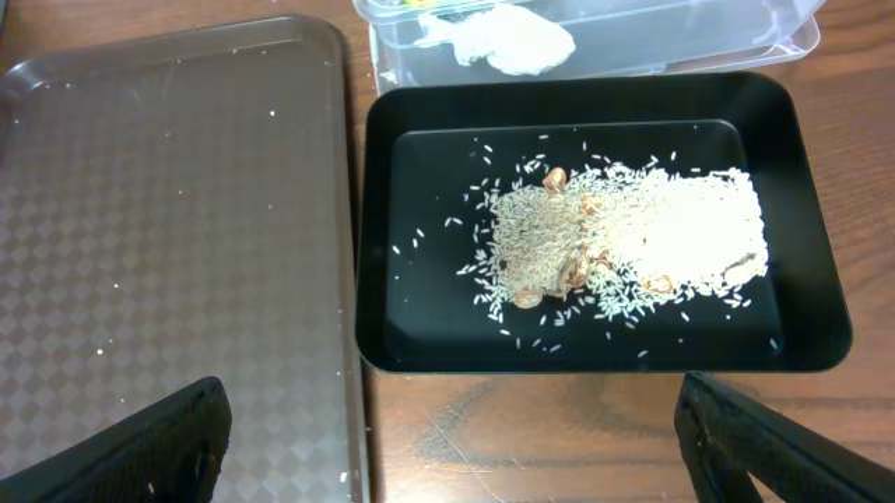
To line up with the black tray seen at x=713, y=118, the gripper must shift right.
For the fingers to point right at the black tray seen at x=713, y=118, the wrist-cam view says move up.
Moving straight along its axis, the tool tip reaches the level of the black tray seen at x=713, y=118 after 26 cm.
